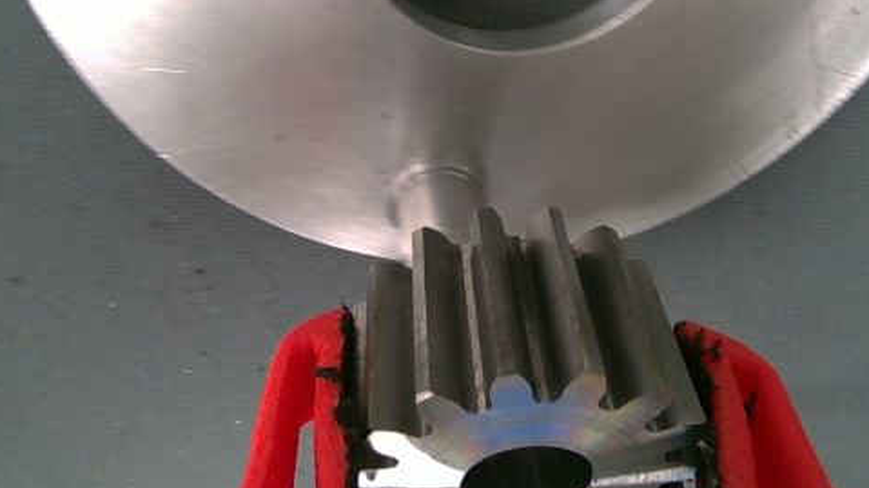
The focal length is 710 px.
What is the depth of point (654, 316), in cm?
8.0
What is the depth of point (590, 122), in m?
0.11
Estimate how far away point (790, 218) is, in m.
0.15
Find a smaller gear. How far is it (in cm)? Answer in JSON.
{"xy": [530, 409], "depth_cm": 7.3}
